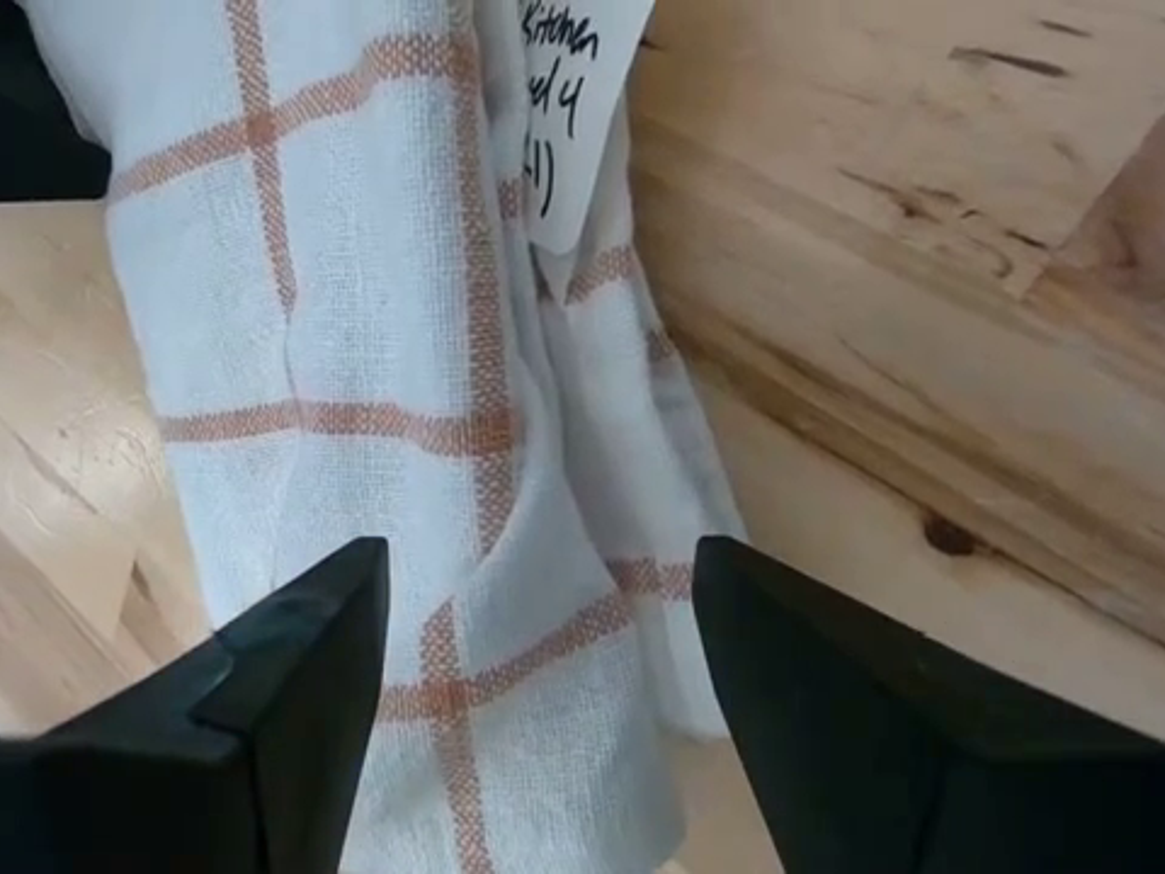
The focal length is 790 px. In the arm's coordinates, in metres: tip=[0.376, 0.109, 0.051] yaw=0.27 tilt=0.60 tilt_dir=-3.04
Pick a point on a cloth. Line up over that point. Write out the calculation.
Cloth: pixel (542, 668)
Going straight down, the gripper lands at: (648, 501)
Offset right in the image ≈ -0.009 m
Offset up in the image ≈ -0.025 m
Image right, in the arm's axes = (cos(yaw), sin(yaw)) = (cos(0.27), sin(0.27)) = (0.964, 0.267)
Image up, in the arm's axes = (-sin(yaw), cos(yaw)) = (-0.267, 0.964)
Move = offset right * image right + offset up * image up = -0.009 * (0.964, 0.267) + (-0.025) * (-0.267, 0.964) = (-0.002, -0.027) m
Goal = tip + move = (0.376, 0.109) + (-0.002, -0.027) = (0.374, 0.082) m
Distance to move = sqrt((-0.002)^2 + (-0.027)^2) = 0.027 m
Lined up to begin with (within 0.02 m)? 0.027 >= 0.02, so no
